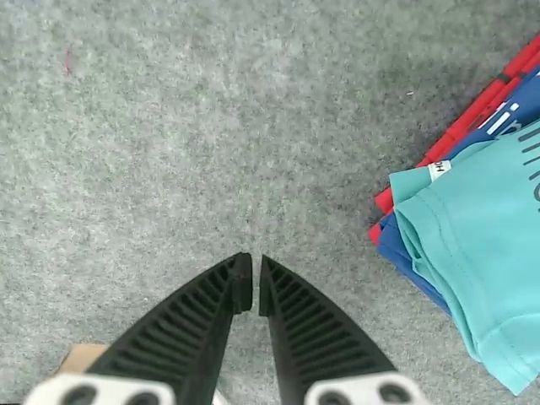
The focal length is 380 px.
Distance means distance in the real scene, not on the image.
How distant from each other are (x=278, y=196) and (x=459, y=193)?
9.8cm

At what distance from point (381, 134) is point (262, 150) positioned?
0.07 meters

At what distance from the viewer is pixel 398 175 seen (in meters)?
0.19

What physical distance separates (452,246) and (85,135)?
20.1 centimetres

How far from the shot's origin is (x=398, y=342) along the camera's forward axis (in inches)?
10.41

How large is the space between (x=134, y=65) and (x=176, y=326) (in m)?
0.15

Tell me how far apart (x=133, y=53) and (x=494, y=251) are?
0.21 m

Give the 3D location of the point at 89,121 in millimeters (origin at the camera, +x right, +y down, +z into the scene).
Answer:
(-104, -45, 210)

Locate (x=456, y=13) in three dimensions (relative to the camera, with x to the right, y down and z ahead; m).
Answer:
(0.090, -0.095, 0.191)

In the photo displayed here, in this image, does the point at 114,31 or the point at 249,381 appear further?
the point at 249,381

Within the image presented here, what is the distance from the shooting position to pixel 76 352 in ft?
0.87

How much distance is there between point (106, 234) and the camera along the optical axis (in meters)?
0.23

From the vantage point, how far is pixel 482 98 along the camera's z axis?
201 mm

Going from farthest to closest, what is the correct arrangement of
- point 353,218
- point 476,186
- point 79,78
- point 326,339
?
point 353,218, point 79,78, point 476,186, point 326,339

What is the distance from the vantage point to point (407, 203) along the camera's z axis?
0.579 ft

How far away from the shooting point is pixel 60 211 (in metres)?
0.23

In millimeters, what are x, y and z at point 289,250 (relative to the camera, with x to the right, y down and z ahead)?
(7, 30, 239)

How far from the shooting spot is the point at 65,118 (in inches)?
8.24

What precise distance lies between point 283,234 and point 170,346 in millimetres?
151

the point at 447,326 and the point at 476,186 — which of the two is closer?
the point at 476,186

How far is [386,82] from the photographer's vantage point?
0.20 meters

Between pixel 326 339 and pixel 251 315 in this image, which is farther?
pixel 251 315

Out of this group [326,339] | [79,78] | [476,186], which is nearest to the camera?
[326,339]
